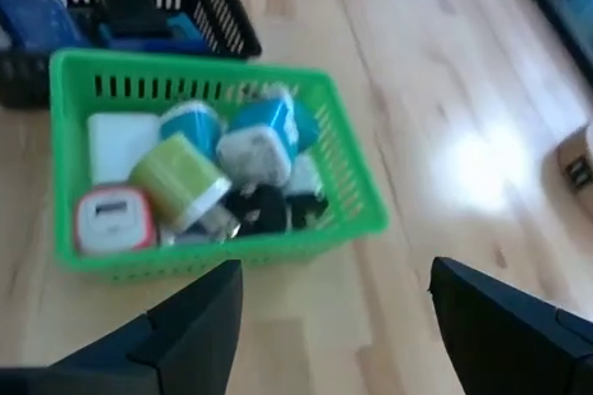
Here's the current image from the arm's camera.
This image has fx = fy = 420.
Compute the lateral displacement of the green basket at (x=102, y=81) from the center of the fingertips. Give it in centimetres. 11.6 cm to the left
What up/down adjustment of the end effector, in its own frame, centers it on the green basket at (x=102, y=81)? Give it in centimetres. 4.3 cm up
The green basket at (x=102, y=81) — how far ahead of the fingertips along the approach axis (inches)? ~5.0 in
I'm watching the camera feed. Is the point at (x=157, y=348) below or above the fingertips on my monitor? below
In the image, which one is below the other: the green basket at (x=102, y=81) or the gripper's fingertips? the gripper's fingertips
